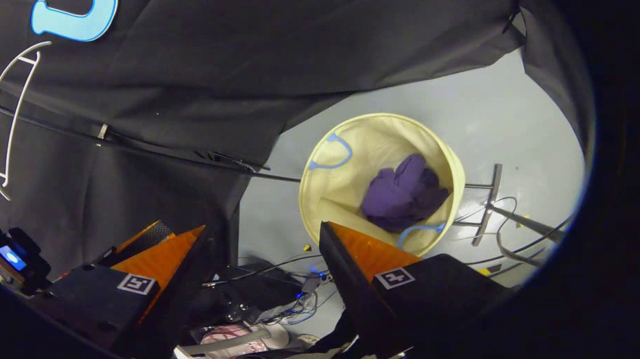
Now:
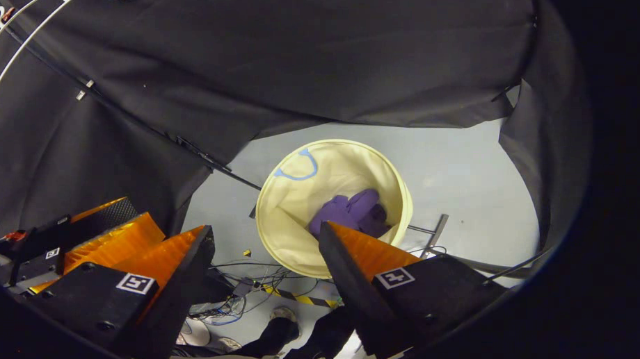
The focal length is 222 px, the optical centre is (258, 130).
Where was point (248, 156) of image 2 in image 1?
[282, 150]
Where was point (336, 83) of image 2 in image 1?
[342, 56]
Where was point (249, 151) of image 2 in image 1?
[282, 145]
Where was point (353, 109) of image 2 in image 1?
[370, 77]
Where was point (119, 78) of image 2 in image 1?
[130, 114]
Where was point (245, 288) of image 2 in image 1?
[314, 283]
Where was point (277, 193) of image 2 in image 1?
[318, 186]
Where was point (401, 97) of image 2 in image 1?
[414, 52]
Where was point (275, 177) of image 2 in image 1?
[310, 171]
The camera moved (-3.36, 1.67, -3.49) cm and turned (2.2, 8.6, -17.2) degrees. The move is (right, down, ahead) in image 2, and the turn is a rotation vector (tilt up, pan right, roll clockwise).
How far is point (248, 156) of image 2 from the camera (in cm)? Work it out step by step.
In image 1: (282, 150)
Lens distortion: small
Corrected for the turn = (282, 150) rotated by (-2.2, -8.6, 17.2) degrees = (241, 160)
Shift in x = 241 - 248 = -7 px, too small to triangulate
Depth by eye ≈ 129.7 cm
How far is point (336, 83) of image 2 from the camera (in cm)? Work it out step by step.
In image 1: (342, 56)
Lens distortion: too large to triangulate
Depth by eye ≈ 70.3 cm
